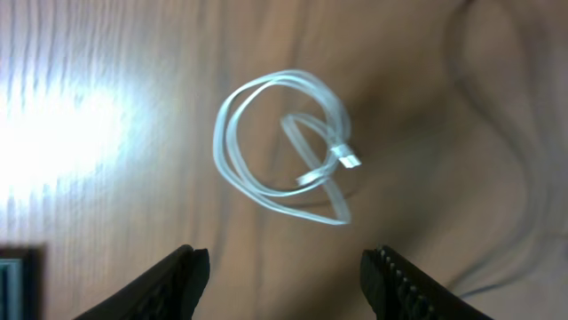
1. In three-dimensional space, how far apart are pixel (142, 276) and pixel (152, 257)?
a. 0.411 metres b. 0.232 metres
b
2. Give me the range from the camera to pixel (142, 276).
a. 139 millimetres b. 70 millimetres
b
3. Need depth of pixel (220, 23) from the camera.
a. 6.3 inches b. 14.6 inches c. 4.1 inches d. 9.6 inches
d
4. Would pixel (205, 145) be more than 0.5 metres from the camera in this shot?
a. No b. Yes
a
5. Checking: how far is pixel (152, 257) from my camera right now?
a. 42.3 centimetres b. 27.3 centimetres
b
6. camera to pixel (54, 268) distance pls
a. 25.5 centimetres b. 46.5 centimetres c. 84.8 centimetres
a
